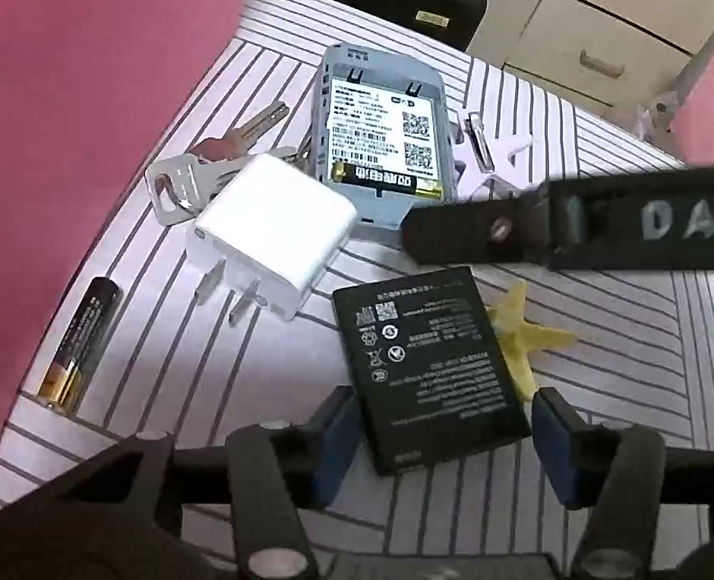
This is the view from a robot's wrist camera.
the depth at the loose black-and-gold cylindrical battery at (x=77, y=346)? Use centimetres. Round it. 15 centimetres
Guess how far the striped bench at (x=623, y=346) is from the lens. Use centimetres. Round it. 22 centimetres
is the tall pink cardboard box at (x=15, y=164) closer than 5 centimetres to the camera no
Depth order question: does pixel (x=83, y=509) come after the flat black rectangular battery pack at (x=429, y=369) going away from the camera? no
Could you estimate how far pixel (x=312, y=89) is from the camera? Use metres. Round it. 0.25 metres
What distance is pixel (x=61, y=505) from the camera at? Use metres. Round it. 0.07 metres
